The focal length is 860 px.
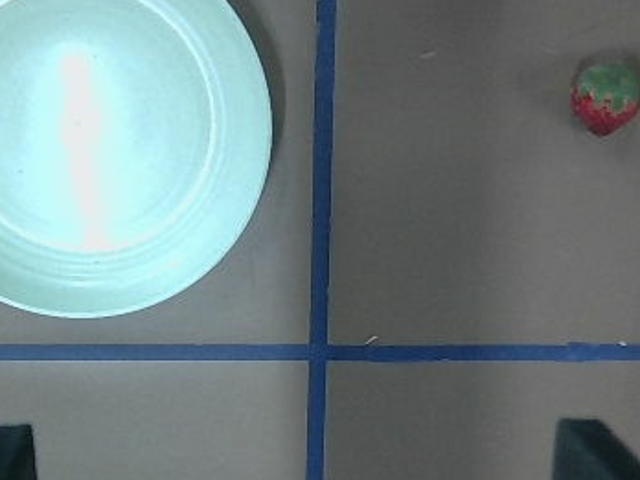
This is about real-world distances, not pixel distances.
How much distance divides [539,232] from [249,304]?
0.160m

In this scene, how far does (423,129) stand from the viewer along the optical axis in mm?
447

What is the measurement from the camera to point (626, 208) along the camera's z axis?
46.8 cm

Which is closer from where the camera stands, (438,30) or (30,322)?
(438,30)

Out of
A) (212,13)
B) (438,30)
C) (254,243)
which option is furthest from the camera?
(254,243)

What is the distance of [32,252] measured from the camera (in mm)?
444

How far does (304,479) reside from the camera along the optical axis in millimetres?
511

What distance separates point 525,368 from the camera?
0.495 metres

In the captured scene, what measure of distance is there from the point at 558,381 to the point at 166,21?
291 millimetres

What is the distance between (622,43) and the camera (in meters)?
0.440

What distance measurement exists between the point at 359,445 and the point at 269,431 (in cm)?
5.3

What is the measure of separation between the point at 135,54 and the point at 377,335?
0.201 metres

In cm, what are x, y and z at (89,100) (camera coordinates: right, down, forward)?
(-11.6, -7.1, 42.5)

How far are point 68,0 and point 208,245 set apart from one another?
0.139 meters

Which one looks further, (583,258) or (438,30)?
(583,258)

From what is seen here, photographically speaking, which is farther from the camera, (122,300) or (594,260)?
(594,260)

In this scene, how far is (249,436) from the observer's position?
1.641ft

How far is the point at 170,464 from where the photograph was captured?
1.650 feet

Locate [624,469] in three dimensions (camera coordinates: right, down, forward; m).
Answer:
(0.043, 0.033, 0.129)

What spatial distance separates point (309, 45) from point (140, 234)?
0.430 feet

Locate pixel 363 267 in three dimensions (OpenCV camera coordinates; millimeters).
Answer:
(23, 15, 470)

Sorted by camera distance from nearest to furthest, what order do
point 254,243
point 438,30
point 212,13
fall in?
1. point 212,13
2. point 438,30
3. point 254,243

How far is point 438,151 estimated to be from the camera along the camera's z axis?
0.452 meters
